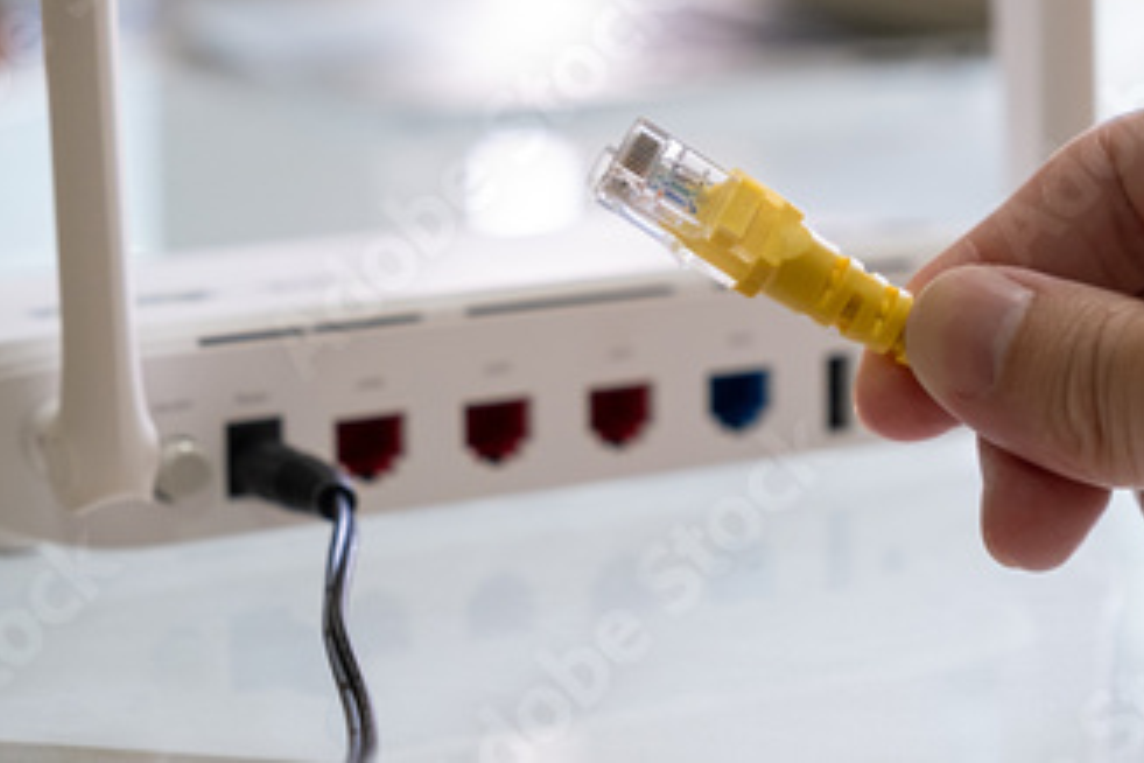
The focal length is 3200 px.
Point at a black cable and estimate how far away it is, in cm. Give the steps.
Position in the image: (337, 509)
Endpoints: (278, 439), (372, 754)
Size in the image = sqrt((372 - 278)**2 + (754 - 439)**2) = 329 px
Actual size ~ 4.8 cm
Depth = focal length * actual size / size in the image = 3200 * 4.8 / 329 = 46.7 cm
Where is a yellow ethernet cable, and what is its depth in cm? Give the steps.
Position in the image: (746, 236)
Endpoints: (606, 152), (904, 344)
Size in the image = sqrt((904 - 606)**2 + (344 - 152)**2) = 354 px
Actual size ~ 4.6 cm
Depth = focal length * actual size / size in the image = 3200 * 4.6 / 354 = 41.6 cm
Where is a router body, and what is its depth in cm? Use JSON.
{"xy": [348, 383], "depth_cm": 48.5}
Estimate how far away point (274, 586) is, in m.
0.482
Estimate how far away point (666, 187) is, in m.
0.422
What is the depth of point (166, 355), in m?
0.471
